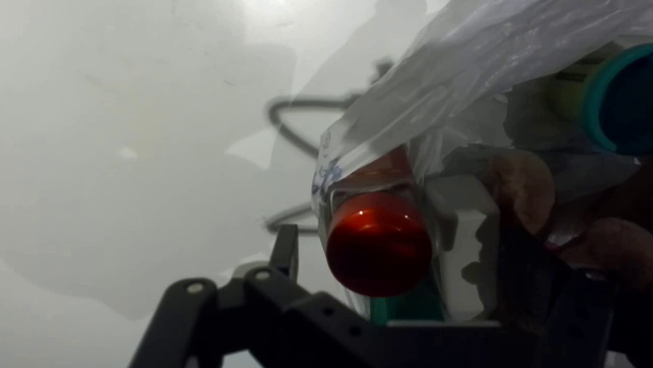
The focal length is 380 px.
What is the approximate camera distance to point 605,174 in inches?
8.81

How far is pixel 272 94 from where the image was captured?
0.796 ft

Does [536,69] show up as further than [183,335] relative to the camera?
Yes

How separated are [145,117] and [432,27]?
0.628 ft

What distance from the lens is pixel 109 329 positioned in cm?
34.2

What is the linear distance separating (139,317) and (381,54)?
297 mm

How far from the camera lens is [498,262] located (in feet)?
0.53

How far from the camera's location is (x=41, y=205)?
29.3cm

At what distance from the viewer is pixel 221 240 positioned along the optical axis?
292mm

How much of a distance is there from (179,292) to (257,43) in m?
0.17

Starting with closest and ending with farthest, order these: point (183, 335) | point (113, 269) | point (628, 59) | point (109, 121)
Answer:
1. point (183, 335)
2. point (628, 59)
3. point (109, 121)
4. point (113, 269)

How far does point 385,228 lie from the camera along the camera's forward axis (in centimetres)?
14.2

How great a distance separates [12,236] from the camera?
0.31 metres

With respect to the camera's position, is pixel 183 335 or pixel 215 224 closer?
pixel 183 335

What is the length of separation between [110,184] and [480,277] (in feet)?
0.85

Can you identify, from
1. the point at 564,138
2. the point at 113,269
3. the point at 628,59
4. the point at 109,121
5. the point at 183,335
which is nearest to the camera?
the point at 183,335

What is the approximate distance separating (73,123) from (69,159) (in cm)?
2.9

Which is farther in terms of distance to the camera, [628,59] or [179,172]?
[179,172]

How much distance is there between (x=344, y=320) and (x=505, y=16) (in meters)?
0.15

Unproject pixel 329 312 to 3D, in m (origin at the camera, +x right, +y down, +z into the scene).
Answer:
(0.001, 0.031, 0.091)

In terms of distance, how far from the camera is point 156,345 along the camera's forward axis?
0.09 m

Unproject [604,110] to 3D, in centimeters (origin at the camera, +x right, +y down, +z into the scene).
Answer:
(12.6, -3.3, 17.2)

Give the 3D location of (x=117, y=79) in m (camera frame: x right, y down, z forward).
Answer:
(-0.136, -0.068, 0.248)
